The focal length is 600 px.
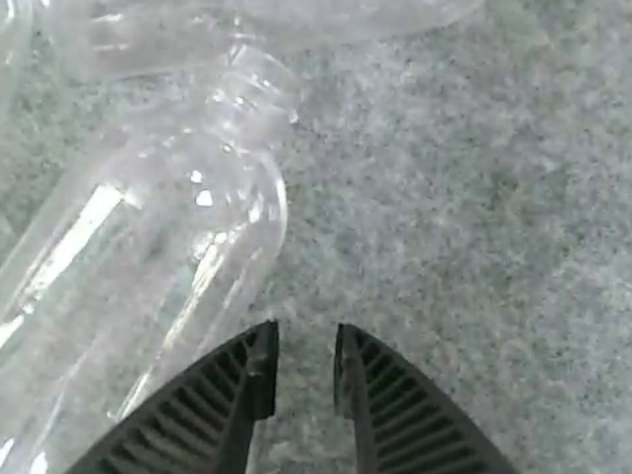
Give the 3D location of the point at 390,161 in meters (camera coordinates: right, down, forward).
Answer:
(0.018, -0.018, 0.142)

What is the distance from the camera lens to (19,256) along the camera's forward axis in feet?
0.448

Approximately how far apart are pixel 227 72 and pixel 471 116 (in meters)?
0.059

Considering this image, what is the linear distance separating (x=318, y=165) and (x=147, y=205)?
40 mm

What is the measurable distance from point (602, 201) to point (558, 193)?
0.43 inches

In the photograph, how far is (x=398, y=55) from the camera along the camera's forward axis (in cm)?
14.5

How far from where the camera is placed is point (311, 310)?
0.451 ft

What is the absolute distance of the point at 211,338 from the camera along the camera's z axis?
0.136m

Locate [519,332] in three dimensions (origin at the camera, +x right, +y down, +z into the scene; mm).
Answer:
(47, 22, 139)

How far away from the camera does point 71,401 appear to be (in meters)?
0.133

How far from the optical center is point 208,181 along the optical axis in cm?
14.0

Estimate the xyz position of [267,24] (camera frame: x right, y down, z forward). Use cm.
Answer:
(-1.2, -5.1, 14.5)

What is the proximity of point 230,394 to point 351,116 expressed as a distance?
0.237 ft

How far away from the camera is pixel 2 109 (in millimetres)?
138

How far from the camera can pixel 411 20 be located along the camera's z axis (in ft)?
0.478

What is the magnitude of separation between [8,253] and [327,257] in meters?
0.071

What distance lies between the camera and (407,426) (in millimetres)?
98

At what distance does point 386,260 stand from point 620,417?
0.216ft
